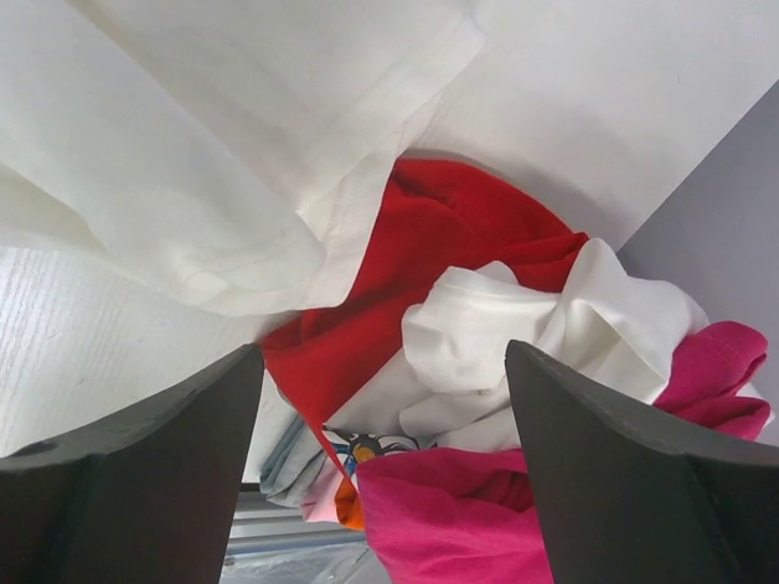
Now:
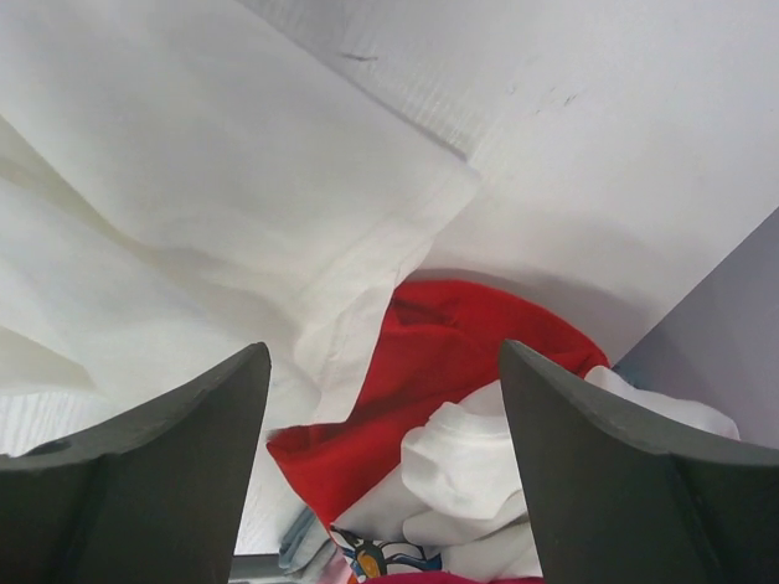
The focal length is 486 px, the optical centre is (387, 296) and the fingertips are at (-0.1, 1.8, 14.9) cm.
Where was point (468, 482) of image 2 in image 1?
[472, 347]
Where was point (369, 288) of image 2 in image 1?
[372, 151]
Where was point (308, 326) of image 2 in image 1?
[310, 192]
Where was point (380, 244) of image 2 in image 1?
[386, 99]
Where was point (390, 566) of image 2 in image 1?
[387, 453]
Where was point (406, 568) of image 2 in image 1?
[406, 451]
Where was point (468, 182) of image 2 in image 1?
[475, 34]
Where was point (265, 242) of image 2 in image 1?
[271, 87]
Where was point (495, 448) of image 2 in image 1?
[499, 312]
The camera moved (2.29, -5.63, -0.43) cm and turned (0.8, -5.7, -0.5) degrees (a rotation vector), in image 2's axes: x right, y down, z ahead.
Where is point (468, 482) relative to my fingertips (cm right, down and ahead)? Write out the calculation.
Same point in image 1: (472, 347)
Lens distortion: small
Corrected for the turn = (472, 347) rotated by (-0.8, 5.7, 0.5) degrees = (523, 356)
Shift in y = 356 − 482 = -126 px
Pixels from centre = 356 − 296 = 60 px
Depth = (focal length × move down − pixels from centre × move ahead) ÷ shift = (486 × (-5.63) − 60 × (-0.43)) ÷ (-126) = (-2736.18 − (-25.8)) ÷ (-126) = -2710.38 ÷ (-126) = 21.5 cm
Right of the camera = (x − centre x) × depth ÷ focal length = (468 − 387) × 21.5 ÷ 486 = 3.6 cm
Down from the camera = (y − centre y) × depth ÷ focal length = (482 − 296) × 21.5 ÷ 486 = 8.2 cm
From the fingertips = (right, down, depth) − fingertips = (3.6, 8.2, 21.5) − (-0.1, 1.8, 14.9) = (3.7, 6.4, 6.6) cm
Is that point where the fingertips would close? no
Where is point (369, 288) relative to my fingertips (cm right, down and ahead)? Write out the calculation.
Same point in image 1: (372, 151)
Lens distortion: small
Corrected for the turn = (372, 151) rotated by (-0.8, 5.7, 0.5) degrees = (422, 158)
Shift in y = 158 − 288 = -130 px
Pixels from centre = 158 − 296 = -138 px
Depth = (focal length × move down − pixels from centre × move ahead) ÷ shift = (486 × (-5.63) − (-138) × (-0.43)) ÷ (-130) = (-2736.18 − 59.34) ÷ (-130) = -2795.52 ÷ (-130) = 21.5 cm
Right of the camera = (x − centre x) × depth ÷ focal length = (369 − 387) × 21.5 ÷ 486 = -0.8 cm
Down from the camera = (y − centre y) × depth ÷ focal length = (288 − 296) × 21.5 ÷ 486 = -0.4 cm
From the fingertips = (right, down, depth) − fingertips = (-0.8, -0.4, 21.5) − (-0.1, 1.8, 14.9) = (-0.7, -2.2, 6.6) cm
Is that point where the fingertips would close? no
